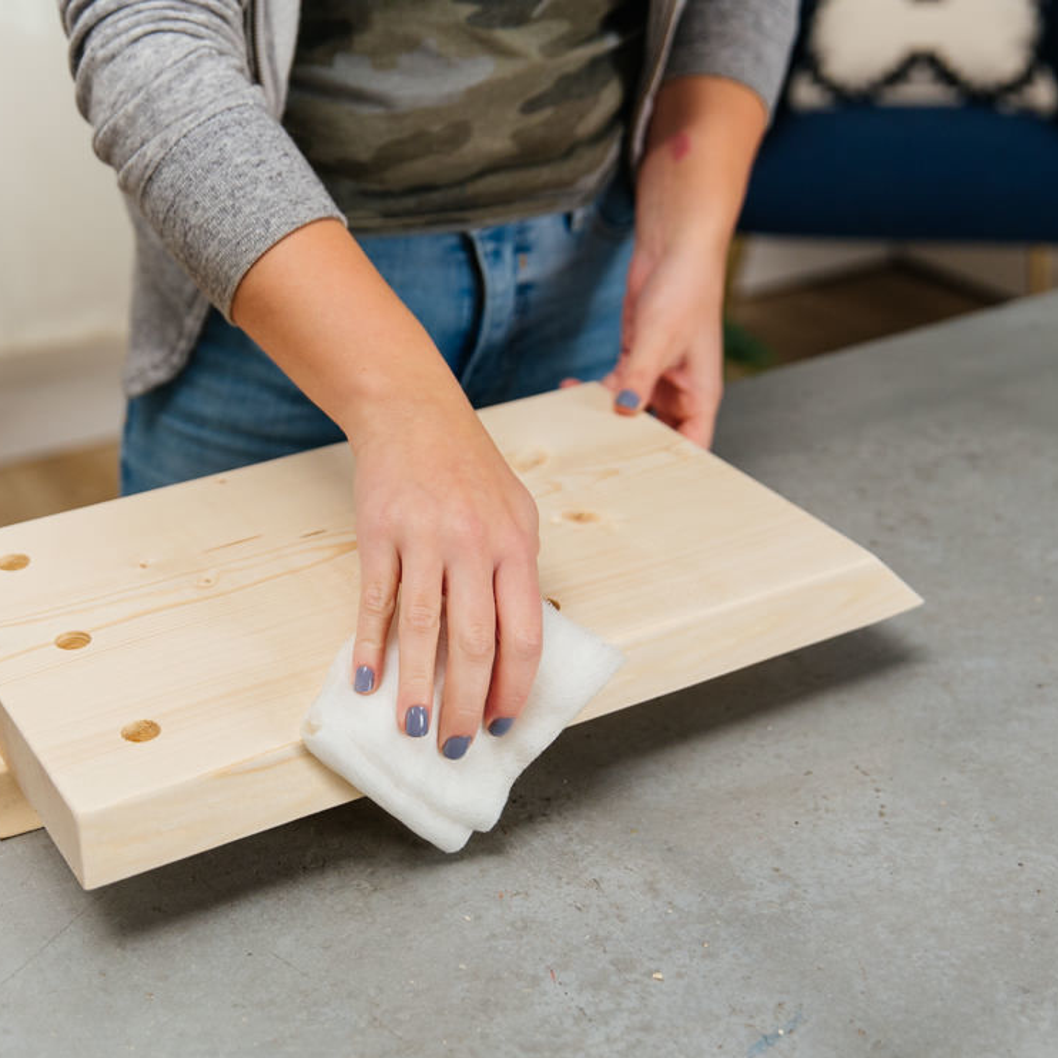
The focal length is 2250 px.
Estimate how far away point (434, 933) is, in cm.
92.3
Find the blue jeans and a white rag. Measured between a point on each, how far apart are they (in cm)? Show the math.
Blue jeans: pixel (462, 307), depth ≈ 123.9 cm
White rag: pixel (419, 760), depth ≈ 92.2 cm
Gap across the image ≈ 22.5 cm
Depth gap = 123.9 − 92.2 = 31.7 cm
Distance = √(gap across the image² + depth gap²) = √(22.5² + 31.7²) = 38.9 cm
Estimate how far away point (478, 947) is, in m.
0.916
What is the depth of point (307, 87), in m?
1.166
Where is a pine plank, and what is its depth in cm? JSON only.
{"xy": [283, 606], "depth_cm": 99.7}
